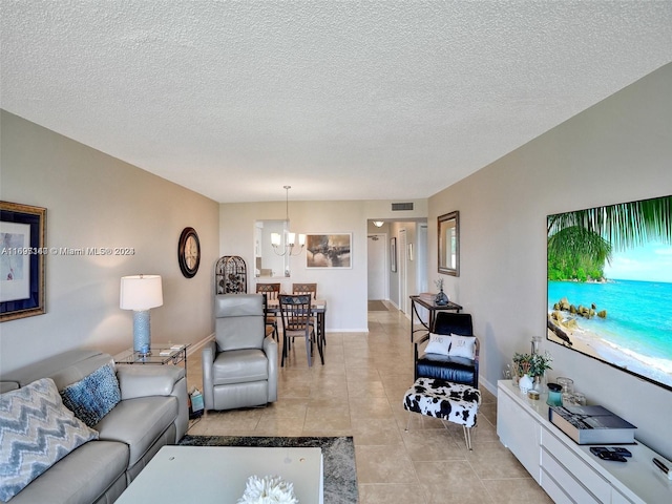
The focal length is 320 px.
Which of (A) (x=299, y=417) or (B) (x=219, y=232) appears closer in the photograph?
(A) (x=299, y=417)

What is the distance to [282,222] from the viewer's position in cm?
686

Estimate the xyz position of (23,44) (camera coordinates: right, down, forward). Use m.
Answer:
(-1.44, -0.95, 1.48)

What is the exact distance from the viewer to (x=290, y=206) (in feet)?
20.5

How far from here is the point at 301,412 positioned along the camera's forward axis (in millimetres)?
3186

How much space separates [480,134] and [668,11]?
140 cm

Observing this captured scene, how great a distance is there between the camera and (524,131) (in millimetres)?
2607

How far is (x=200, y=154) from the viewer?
3.18 m

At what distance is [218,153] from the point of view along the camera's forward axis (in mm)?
3150

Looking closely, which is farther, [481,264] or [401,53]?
[481,264]

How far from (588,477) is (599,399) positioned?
58 centimetres

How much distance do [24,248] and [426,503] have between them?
10.7 feet

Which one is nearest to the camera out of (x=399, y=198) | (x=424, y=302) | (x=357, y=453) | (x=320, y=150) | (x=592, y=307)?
(x=592, y=307)

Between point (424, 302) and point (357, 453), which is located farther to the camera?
point (424, 302)

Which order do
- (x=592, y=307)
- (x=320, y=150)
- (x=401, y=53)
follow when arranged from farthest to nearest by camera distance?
(x=320, y=150)
(x=592, y=307)
(x=401, y=53)

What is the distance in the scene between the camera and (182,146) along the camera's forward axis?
293 centimetres

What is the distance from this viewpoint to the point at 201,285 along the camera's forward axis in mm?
5379

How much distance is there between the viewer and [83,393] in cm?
214

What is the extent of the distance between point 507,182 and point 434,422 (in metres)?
2.45

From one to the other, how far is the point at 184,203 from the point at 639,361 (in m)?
5.13

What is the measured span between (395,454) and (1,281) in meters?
3.06

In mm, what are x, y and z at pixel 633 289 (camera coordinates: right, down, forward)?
(1661, 208, 1790)

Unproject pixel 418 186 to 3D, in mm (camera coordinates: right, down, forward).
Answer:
(1255, -999, 4887)
